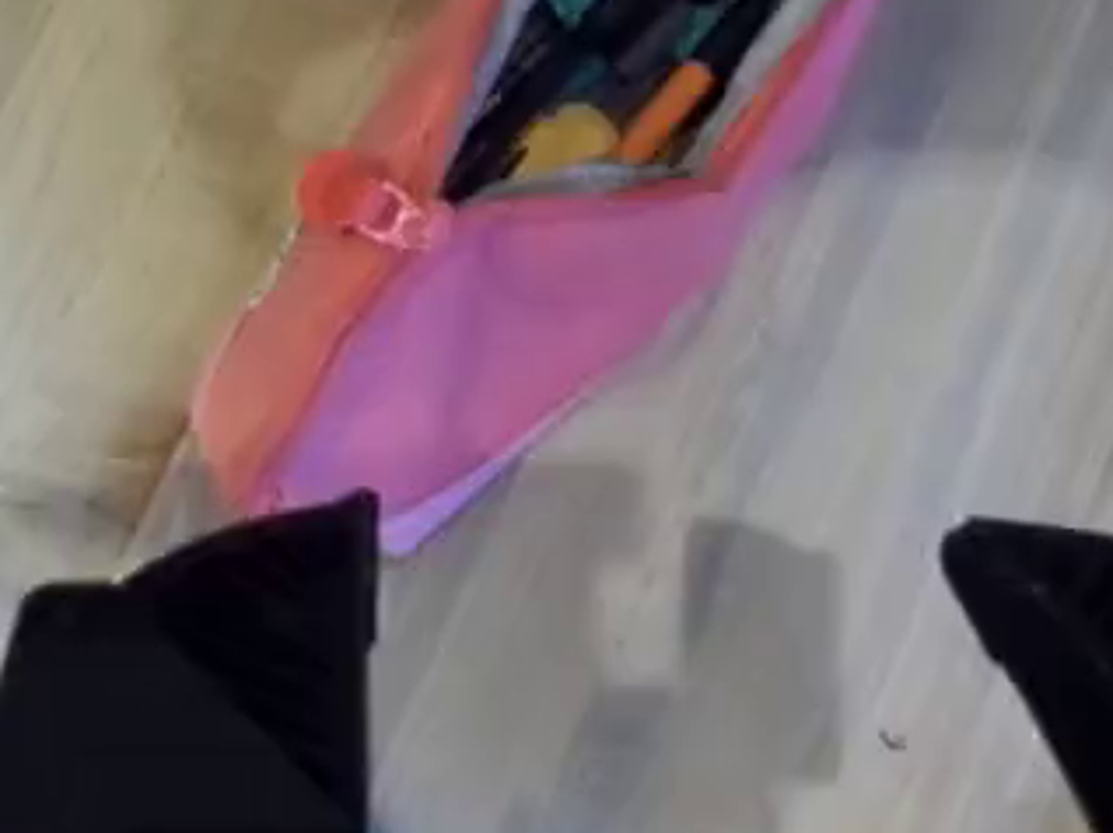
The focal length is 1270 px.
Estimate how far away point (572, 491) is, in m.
0.368
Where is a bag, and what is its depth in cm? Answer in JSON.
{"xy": [446, 316], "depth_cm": 28.4}
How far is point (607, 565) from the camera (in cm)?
36.6
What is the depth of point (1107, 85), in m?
0.388
